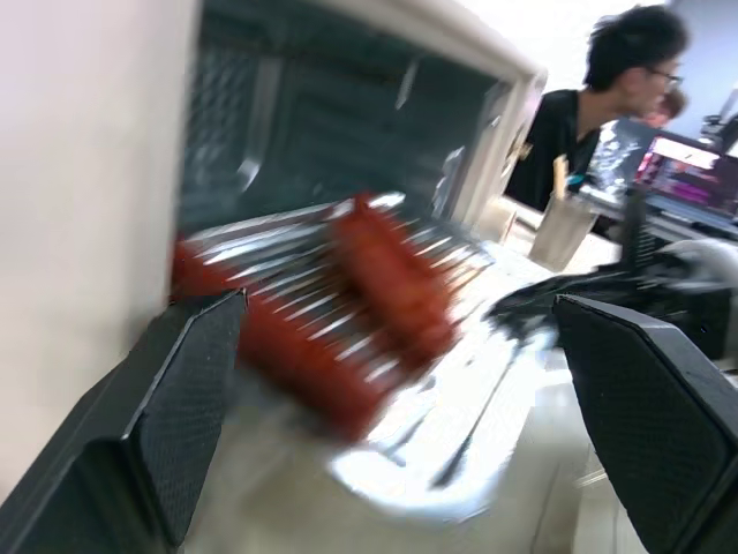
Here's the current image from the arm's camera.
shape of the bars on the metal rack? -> long, thin and straight
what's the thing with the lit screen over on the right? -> It's an open laptop.
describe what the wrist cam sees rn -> The gripper's two dark jaws frame a blurry metal rack with red parts, in front of a pale appliance-like housing with a dark opening. Crinkled foil lies on the pale surface by the rack. Someone in a black top is in the background near an open laptop.
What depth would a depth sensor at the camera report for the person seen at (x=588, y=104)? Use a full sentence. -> The photo places the person seen at (x=588, y=104) at a depth of 106.6 centimetres.
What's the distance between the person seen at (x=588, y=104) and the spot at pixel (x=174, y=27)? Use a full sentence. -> Measured point to point, the person seen at (x=588, y=104) and the spot at pixel (x=174, y=27) are 118.4 centimetres apart.
